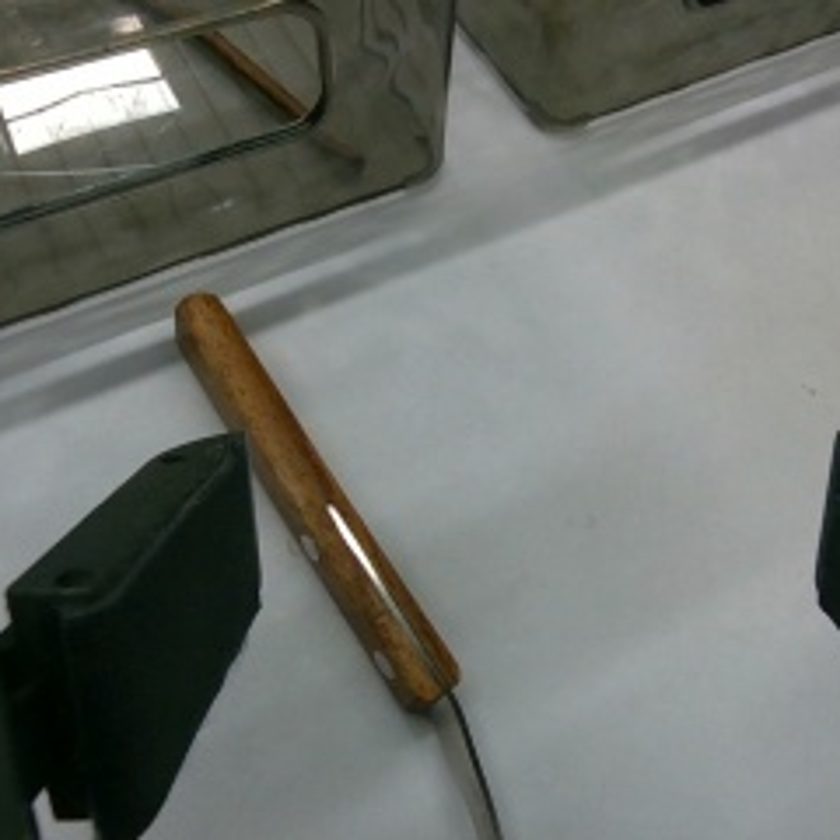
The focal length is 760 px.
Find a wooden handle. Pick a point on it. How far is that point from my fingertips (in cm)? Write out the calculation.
Where the fingertips would meet: pixel (543, 470), depth ≈ 11.4 cm
Wooden handle: pixel (414, 663), depth ≈ 13.7 cm
Ahead = object depth - fingertip depth = 13.7 - 11.4 = 2.3 cm
Right of the fingertips ≈ -2.1 cm
Down from the fingertips ≈ 3.6 cm
Distance = √(ahead² + right² + down²) = √(2.3² + (-2.1)² + 3.6²) = 4.8 cm
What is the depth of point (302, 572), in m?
0.155
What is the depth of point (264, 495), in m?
0.162
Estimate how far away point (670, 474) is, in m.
0.173
